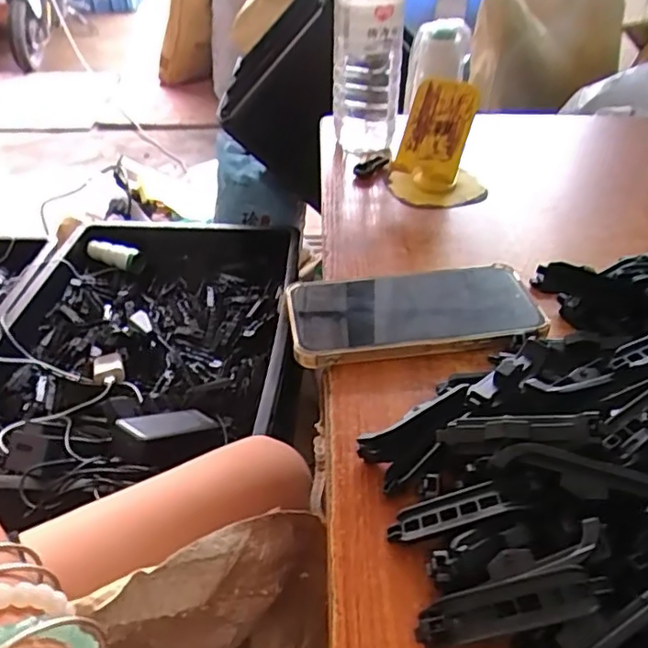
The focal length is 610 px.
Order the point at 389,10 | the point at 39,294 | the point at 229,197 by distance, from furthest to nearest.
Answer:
the point at 229,197, the point at 39,294, the point at 389,10

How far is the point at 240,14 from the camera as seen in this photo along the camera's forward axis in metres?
2.014

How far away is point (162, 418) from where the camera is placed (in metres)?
0.739

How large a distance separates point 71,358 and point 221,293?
0.861 feet

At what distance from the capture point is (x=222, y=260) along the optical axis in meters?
1.093

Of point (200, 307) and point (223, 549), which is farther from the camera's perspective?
point (200, 307)

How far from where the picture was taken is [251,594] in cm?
33.0

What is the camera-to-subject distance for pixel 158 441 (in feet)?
2.249

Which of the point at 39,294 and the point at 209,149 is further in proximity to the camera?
the point at 209,149

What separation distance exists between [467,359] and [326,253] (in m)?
0.156

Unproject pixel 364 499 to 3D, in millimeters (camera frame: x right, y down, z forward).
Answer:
(21, 89, 307)

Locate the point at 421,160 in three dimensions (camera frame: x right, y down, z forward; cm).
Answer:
(9.0, -15.0, 55.8)

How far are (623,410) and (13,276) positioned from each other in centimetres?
103.2

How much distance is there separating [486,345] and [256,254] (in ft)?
2.429

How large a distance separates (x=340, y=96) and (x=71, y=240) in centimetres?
66.0

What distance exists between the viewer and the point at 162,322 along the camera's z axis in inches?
39.74

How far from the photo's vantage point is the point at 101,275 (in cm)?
107.0

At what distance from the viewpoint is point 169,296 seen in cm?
103.3

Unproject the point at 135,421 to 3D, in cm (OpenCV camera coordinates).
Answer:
(-21.9, 11.3, 70.4)

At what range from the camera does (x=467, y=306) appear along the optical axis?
1.445ft

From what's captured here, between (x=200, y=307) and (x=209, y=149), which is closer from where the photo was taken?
(x=200, y=307)

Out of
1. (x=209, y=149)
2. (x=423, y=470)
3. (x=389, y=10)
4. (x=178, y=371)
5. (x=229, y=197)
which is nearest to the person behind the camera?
(x=423, y=470)

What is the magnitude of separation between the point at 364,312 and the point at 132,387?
0.535 meters
